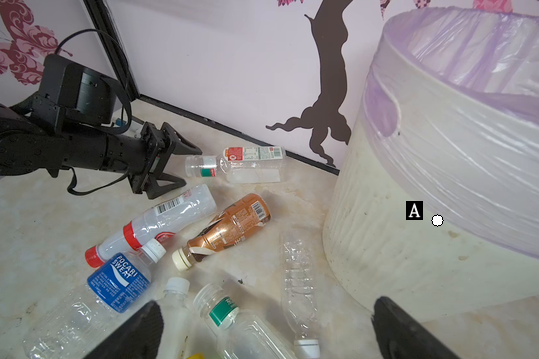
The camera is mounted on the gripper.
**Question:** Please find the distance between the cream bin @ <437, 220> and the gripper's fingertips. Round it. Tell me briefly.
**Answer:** Distance from the fingertips to the cream bin @ <437, 220>: 15 cm.

